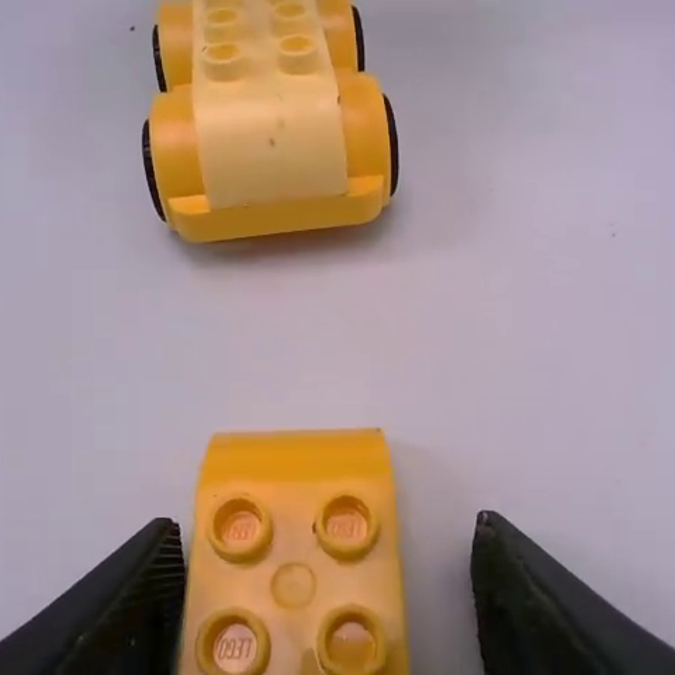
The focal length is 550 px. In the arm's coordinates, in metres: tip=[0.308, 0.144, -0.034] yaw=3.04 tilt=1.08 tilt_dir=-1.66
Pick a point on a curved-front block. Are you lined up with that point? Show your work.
Curved-front block: at (293, 564)
Where the gripper would land, going straight down: (324, 546)
Error right in the picture ≈ -0.003 m
Error up in the picture ≈ -0.007 m
Picture right, in the arm's axes = (cos(yaw), sin(yaw)) = (cos(3.04), sin(3.04)) = (-0.995, 0.101)
Picture up, in the arm's axes = (-sin(yaw), cos(yaw)) = (-0.101, -0.995)
Move = error right · picture right + error up · picture up = -0.003 · (-0.995, 0.101) + (-0.007) · (-0.101, -0.995) = (0.004, 0.007) m
Goal = tip + move = (0.308, 0.144) + (0.004, 0.007) = (0.312, 0.151) m
Length of the move = √(0.004² + 0.007²) = 0.008 m
Lined up (within 0.02 m)? 0.008 < 0.02, so yes
